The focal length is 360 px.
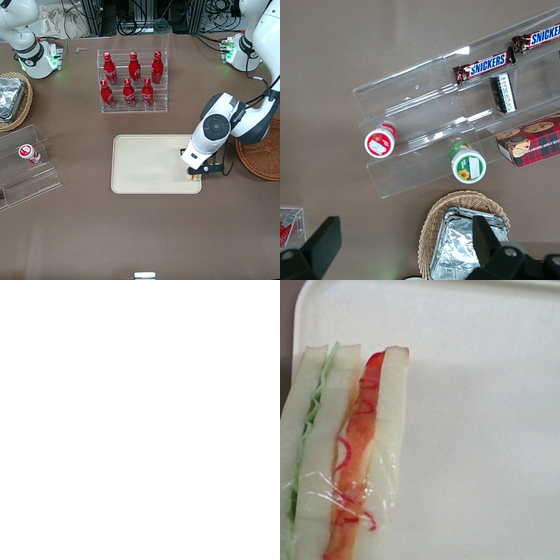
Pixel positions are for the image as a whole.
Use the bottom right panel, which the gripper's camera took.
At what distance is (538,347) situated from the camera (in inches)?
9.74

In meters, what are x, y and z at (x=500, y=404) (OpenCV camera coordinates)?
(0.053, -0.010, 0.252)

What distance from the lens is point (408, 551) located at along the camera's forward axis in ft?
0.88

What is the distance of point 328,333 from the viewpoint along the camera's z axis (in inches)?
9.01

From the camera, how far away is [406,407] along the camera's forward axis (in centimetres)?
24.5

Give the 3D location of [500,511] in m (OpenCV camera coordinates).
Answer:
(0.057, 0.066, 0.268)

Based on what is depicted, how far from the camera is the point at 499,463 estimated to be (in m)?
0.26

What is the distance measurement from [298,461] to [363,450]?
0.085ft

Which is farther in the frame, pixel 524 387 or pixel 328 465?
pixel 524 387

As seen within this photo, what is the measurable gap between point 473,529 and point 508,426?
0.08 metres

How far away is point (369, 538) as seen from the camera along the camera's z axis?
0.12 m

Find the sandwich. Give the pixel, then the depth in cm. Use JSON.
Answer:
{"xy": [333, 490], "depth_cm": 12.8}

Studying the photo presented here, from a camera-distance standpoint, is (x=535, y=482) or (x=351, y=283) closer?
(x=351, y=283)

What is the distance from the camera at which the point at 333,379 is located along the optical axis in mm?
164

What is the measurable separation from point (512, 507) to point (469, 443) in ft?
0.19

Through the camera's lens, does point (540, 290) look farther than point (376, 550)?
Yes

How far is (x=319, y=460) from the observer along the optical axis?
13.5 centimetres

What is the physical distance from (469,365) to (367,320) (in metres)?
0.07
